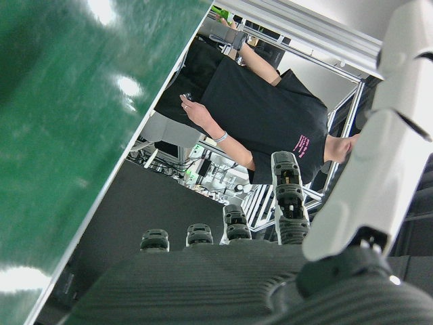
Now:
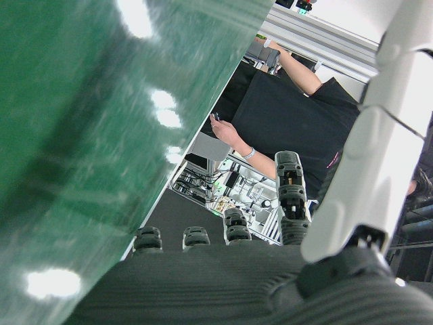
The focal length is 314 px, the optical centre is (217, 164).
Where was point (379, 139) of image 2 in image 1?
moved
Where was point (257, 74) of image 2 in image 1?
[224, 60]
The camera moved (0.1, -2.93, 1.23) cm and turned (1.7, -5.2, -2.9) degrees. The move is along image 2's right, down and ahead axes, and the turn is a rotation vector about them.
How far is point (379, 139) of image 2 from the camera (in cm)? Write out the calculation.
Same point in image 1: it moved, so can't triangulate
Estimated depth ≈ 7.3 cm
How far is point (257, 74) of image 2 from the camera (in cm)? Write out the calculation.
Same point in image 1: (224, 60)
Lens distortion: small
With the camera's turn undone = (224, 60) rotated by (-1.7, 5.2, 2.9) degrees = (257, 71)
Shift in y = 71 - 74 = -3 px, too small to triangulate
Estimated depth ≈ 122.3 cm
